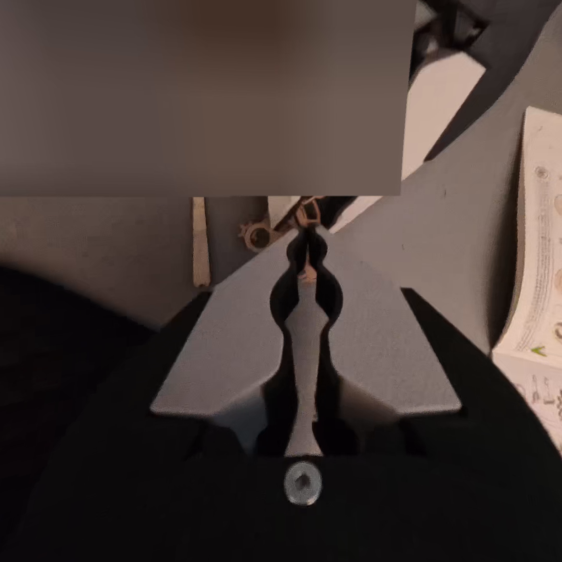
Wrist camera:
(1) I need the actual distance from the spot at pixel (552, 173) to the spot at pixel (111, 303), not the on-screen one. Give it in inches.
Solution: 10.1
(2) From where the camera stands, is the spot at pixel (111, 303) or the spot at pixel (360, 419) closer?
Solution: spot at pixel (360, 419)
(3) Estimate depth: the spot at pixel (532, 373). Give it in inches.
Solution: 6.7
